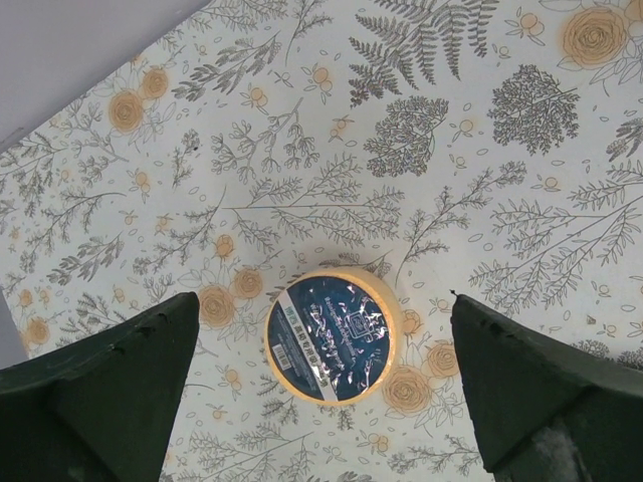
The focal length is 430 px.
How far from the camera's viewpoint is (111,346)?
0.093 metres

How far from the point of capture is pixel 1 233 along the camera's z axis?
47.2cm

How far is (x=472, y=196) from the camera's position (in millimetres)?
320

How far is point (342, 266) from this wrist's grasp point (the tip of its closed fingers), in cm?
19.6

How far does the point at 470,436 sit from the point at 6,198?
0.515 m

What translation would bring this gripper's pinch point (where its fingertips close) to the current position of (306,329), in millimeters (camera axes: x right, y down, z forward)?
(-11, 47, 177)

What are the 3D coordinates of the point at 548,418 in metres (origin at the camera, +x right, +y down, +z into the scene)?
(0.043, 0.034, 0.081)

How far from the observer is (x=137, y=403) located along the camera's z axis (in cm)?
10.2

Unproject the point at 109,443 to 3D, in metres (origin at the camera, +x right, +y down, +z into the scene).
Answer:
(-0.044, 0.042, 0.090)

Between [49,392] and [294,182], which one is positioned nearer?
[49,392]

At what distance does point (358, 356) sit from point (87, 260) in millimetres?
297

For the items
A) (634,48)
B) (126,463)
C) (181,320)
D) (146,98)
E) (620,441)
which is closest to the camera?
(620,441)

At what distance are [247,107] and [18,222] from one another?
0.958 feet

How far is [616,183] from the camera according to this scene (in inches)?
11.42

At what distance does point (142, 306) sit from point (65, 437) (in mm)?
370

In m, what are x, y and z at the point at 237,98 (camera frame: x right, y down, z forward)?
(-0.072, -0.122, 0.374)

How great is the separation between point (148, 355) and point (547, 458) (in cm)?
9.2

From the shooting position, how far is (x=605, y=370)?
0.262 feet

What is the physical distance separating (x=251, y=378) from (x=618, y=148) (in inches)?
13.34

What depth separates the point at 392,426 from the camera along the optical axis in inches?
13.80

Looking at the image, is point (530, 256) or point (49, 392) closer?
point (49, 392)

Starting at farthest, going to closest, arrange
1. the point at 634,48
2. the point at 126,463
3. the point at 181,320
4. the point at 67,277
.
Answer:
the point at 67,277 → the point at 634,48 → the point at 181,320 → the point at 126,463

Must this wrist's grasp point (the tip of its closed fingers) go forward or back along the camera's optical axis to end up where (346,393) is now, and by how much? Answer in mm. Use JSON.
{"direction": "forward", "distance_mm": 170}

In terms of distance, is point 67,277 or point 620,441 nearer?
point 620,441

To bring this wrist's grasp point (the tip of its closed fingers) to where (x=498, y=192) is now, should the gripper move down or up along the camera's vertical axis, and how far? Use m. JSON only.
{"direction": "up", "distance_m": 0.056}

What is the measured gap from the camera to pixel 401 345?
13.51 inches

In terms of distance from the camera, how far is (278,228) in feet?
1.214
